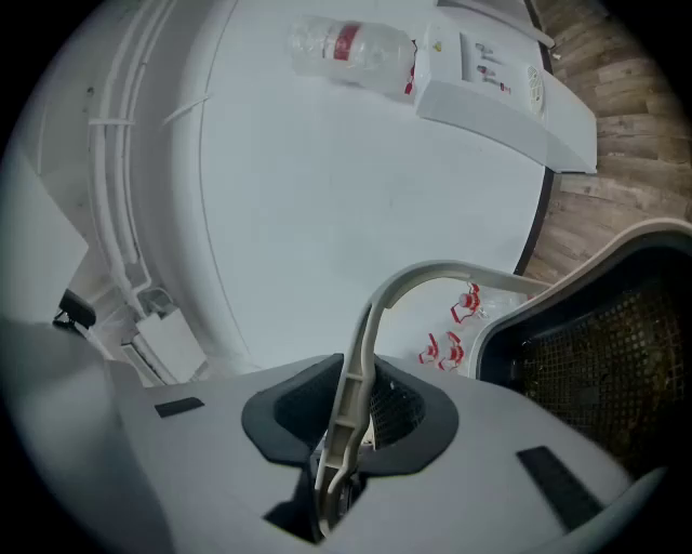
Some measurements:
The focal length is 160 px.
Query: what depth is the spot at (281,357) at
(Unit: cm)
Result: 128.7 centimetres
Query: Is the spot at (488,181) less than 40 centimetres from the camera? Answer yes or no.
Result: no
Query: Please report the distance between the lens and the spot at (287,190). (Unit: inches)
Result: 28.4 inches
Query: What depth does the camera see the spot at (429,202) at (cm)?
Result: 63.2 centimetres
